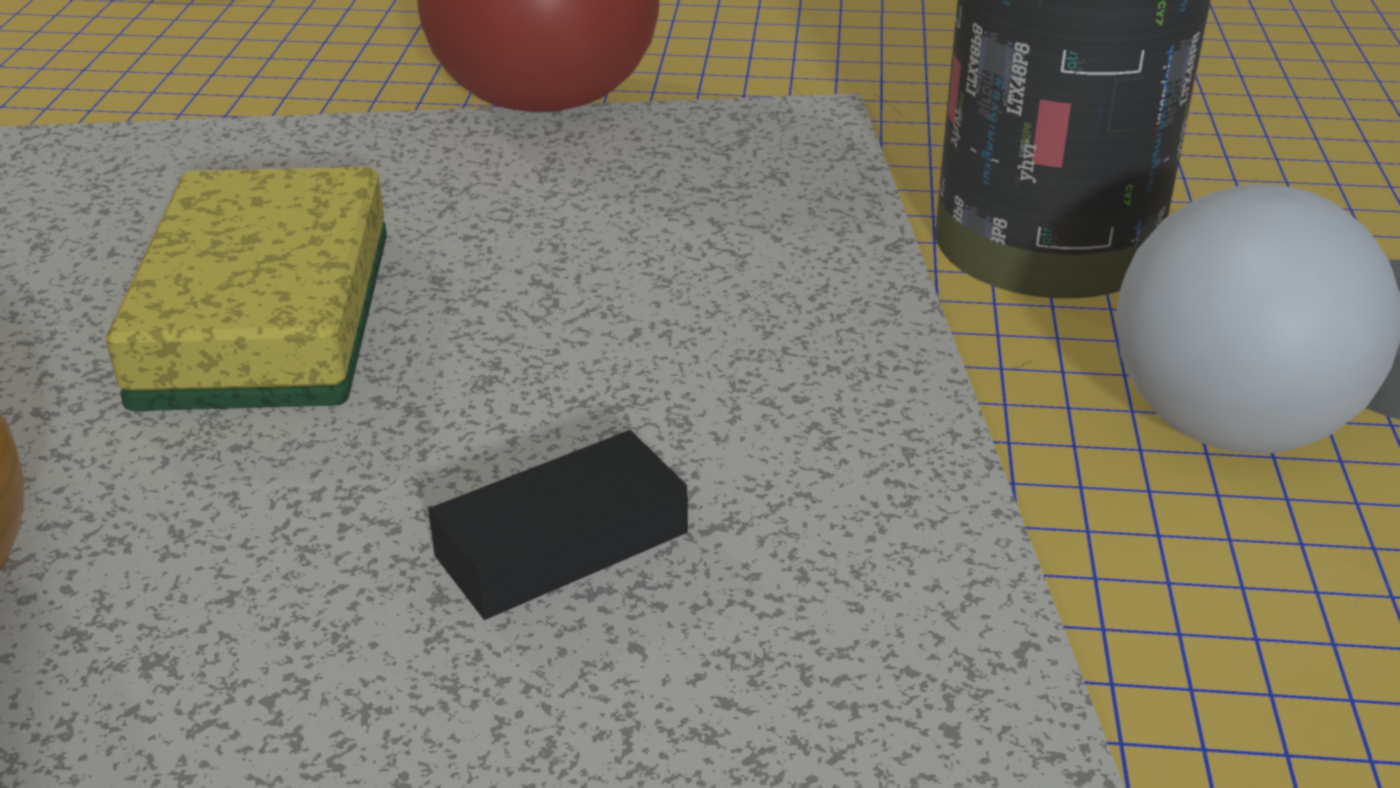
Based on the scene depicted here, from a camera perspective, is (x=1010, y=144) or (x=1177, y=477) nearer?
(x=1177, y=477)

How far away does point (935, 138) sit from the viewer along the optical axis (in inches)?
21.42

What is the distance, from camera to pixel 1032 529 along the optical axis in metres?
0.377

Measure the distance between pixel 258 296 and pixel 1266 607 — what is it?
0.262 metres

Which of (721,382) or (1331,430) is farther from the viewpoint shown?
(721,382)

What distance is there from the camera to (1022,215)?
1.470 feet

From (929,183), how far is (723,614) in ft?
0.712

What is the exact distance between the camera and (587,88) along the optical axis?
53.1 cm

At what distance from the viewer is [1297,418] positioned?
36.8 centimetres

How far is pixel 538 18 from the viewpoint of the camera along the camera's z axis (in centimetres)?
50.6

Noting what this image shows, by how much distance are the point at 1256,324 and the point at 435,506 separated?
19.3 cm

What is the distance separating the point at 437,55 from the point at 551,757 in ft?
0.967

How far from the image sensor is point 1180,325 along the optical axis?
0.368 meters

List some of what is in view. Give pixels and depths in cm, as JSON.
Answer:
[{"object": "ball", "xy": [1259, 318], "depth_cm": 35.8}, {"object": "sponge", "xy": [252, 291], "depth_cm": 41.5}]

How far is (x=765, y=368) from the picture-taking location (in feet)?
1.405

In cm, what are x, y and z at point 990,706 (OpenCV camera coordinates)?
(6.1, 6.5, 32.8)

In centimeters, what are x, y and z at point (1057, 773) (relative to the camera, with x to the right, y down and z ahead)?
(7.2, 7.6, 31.4)

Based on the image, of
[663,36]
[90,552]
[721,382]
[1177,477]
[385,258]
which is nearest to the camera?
[90,552]
